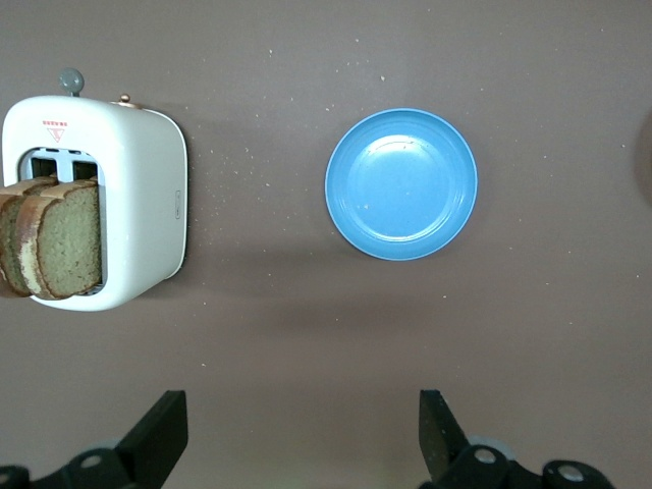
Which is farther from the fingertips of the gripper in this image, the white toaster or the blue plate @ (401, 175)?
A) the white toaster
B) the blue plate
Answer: B)
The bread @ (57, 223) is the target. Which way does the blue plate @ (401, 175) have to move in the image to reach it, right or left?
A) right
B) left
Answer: B)
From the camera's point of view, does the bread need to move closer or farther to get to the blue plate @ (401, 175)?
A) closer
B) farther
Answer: B)
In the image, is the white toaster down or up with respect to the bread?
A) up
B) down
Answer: A)
